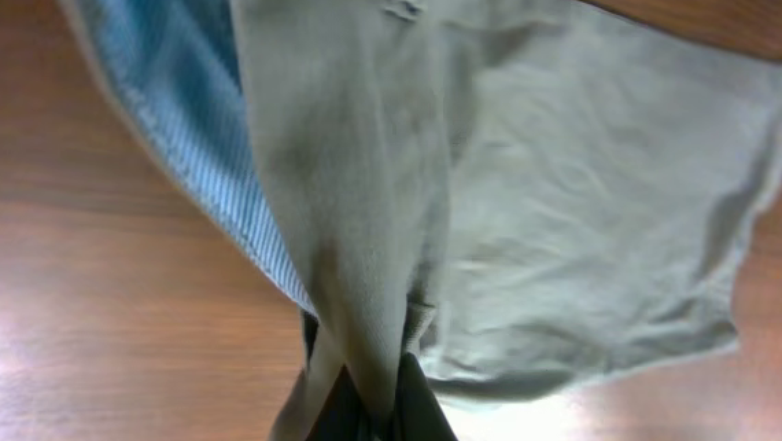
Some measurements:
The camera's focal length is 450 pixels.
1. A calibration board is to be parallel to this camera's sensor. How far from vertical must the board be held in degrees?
66°
